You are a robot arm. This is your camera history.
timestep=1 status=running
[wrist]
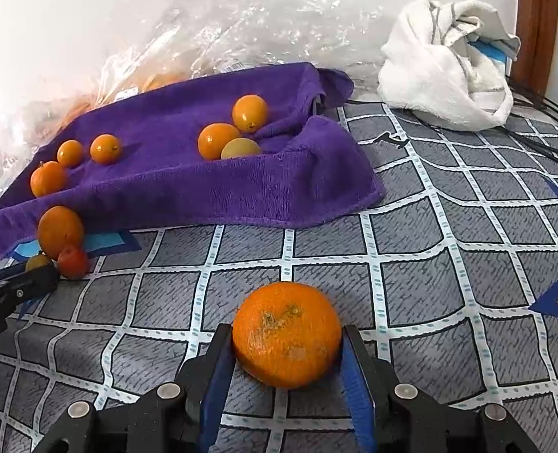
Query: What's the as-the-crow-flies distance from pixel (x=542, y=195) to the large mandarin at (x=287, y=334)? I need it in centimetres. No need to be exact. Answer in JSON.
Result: {"answer_cm": 20}
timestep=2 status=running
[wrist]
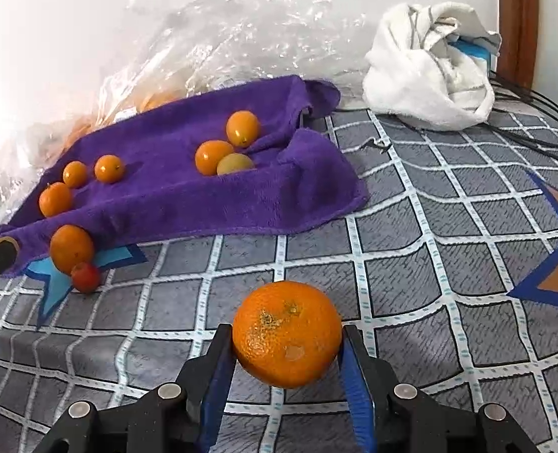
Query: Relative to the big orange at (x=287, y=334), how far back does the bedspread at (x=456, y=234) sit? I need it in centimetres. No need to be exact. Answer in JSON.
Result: {"answer_cm": 6}
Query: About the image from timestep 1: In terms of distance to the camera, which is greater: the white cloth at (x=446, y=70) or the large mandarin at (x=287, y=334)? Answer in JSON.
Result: {"answer": "white cloth"}
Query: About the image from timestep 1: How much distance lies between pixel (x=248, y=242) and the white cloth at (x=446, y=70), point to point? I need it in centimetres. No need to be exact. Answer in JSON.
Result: {"answer_cm": 21}
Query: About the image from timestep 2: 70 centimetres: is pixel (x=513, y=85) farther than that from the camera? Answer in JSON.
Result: {"answer": false}
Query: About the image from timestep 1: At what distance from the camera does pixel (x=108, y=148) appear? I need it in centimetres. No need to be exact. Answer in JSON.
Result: {"answer_cm": 26}
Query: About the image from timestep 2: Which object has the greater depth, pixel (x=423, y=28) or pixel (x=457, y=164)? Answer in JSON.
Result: {"answer": "pixel (x=423, y=28)"}
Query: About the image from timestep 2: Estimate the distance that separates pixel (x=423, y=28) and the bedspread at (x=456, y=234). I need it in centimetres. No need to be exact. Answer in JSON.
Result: {"answer_cm": 23}
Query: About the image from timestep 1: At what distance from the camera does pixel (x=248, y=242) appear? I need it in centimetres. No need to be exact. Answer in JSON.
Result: {"answer_cm": 17}
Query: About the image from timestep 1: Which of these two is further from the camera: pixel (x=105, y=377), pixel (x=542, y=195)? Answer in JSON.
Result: {"answer": "pixel (x=542, y=195)"}
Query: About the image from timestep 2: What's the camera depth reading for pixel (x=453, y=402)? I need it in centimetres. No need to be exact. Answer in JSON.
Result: {"answer_cm": 9}
